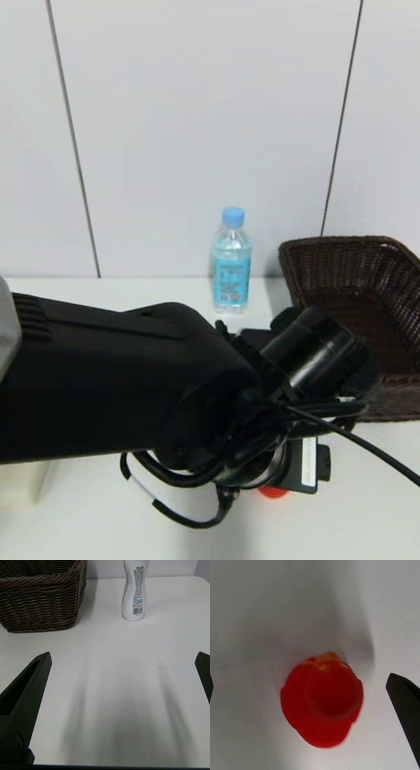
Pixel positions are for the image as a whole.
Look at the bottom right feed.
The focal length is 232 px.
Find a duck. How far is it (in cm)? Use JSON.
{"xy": [322, 700], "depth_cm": 10.1}
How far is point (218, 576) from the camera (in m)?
0.123
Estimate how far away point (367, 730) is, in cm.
15.0
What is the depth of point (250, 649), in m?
0.132
